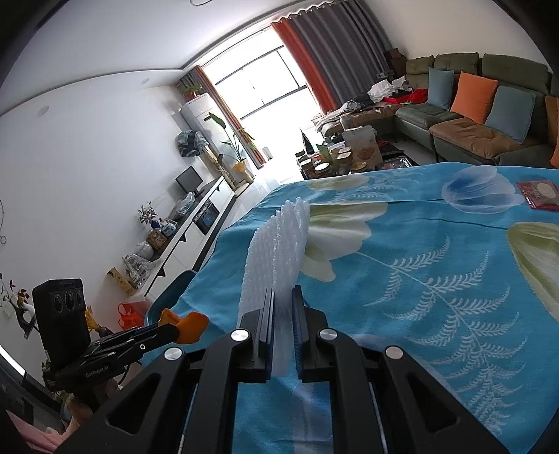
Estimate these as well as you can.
What distance is point [204, 141] from the camera at?
9.5 feet
For the log: distance between point [141, 298] and point [204, 141]?
8.2 feet
depth of point [223, 169]
10.5 feet
Check whether the distance from the camera to point [377, 361] exceeds 0.1 feet. Write 1 for yes and 0 for no.
1
Find the depth of point [372, 156].
3.1 feet
Which one's nearer, point [141, 298] or point [256, 72]?
point [141, 298]
How far into the scene is point [439, 299], counting from the camera?
0.4 feet
